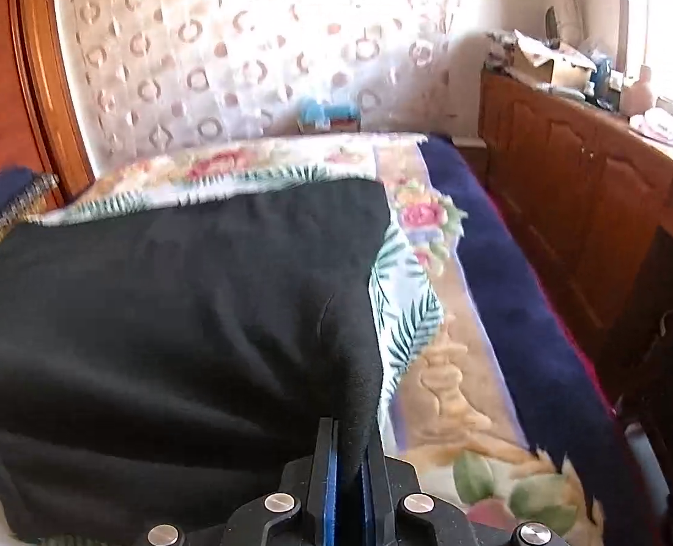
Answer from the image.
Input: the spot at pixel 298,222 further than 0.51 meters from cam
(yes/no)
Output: No
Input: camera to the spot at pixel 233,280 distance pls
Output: 0.230 meters
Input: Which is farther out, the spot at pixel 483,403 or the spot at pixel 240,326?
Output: The spot at pixel 483,403
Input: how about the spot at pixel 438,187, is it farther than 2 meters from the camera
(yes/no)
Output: No
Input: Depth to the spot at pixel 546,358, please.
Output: 0.461 meters
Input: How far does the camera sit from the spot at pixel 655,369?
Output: 0.353 meters
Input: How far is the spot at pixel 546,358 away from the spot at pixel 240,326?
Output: 0.440 meters
